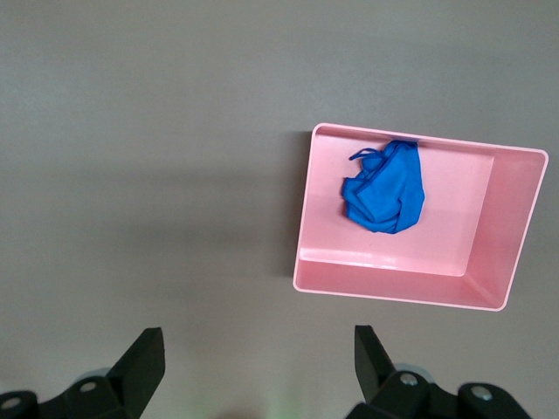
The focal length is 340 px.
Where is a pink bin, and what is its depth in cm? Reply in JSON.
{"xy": [455, 259], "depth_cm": 59.3}
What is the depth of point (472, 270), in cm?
58.1
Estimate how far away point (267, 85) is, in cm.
52.7
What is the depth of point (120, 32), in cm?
51.1
